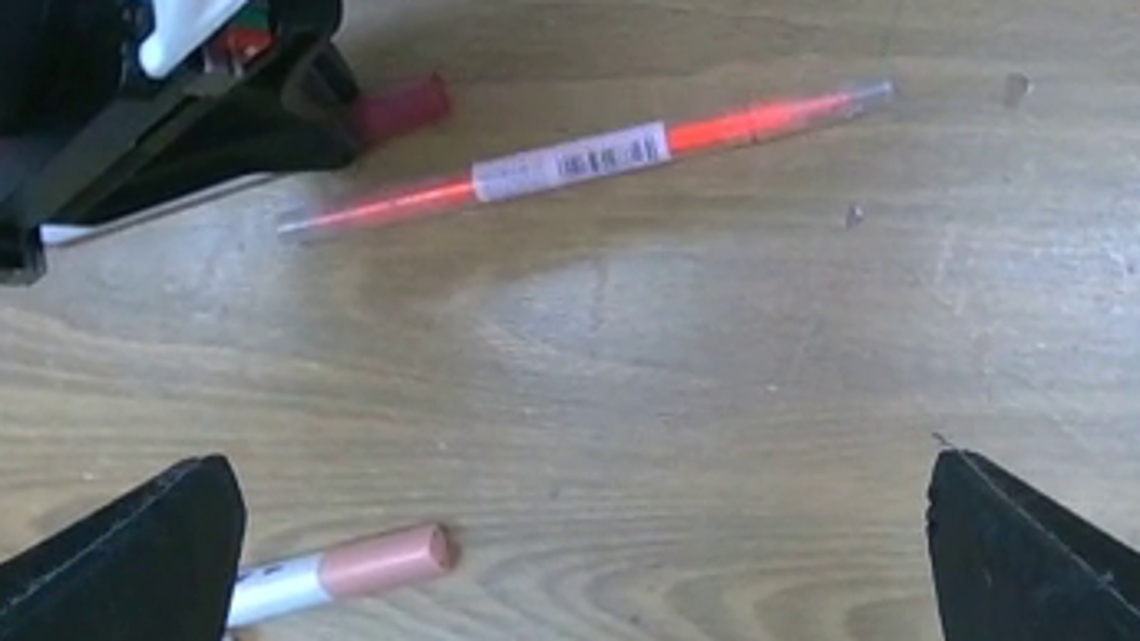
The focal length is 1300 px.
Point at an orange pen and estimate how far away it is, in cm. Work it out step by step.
Position in the image: (646, 143)
Opposite edges: (281, 229), (893, 89)
Span in pixels = √((893 − 281)² + (229 − 89)²) = 628 px
Physical span ≈ 15.8 cm
Depth = focal length × physical span ÷ span in pixels = 1300 × 15.8 ÷ 628 = 32.7 cm
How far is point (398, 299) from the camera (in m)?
0.329
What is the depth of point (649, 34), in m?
0.320
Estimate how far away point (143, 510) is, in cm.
12.4
